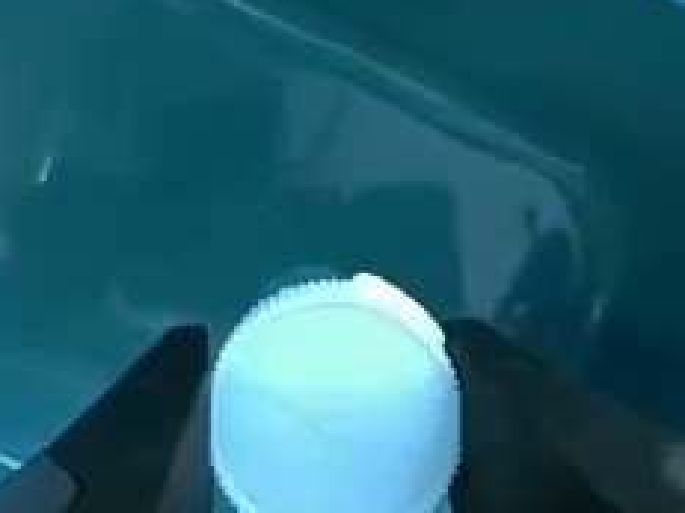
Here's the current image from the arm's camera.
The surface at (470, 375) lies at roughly 10.0 cm from the camera.
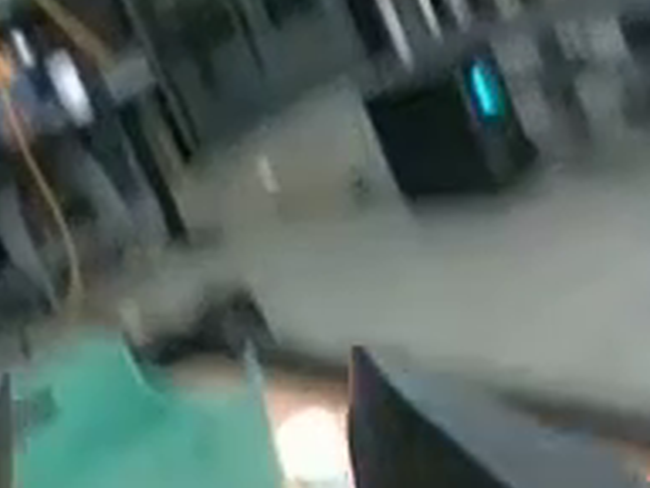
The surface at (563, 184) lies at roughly 363.7 cm from the camera.
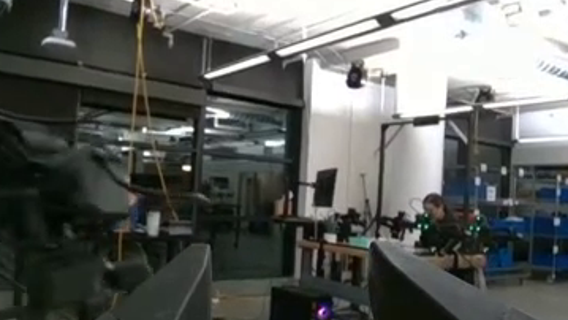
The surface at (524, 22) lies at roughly 477.0 cm from the camera.
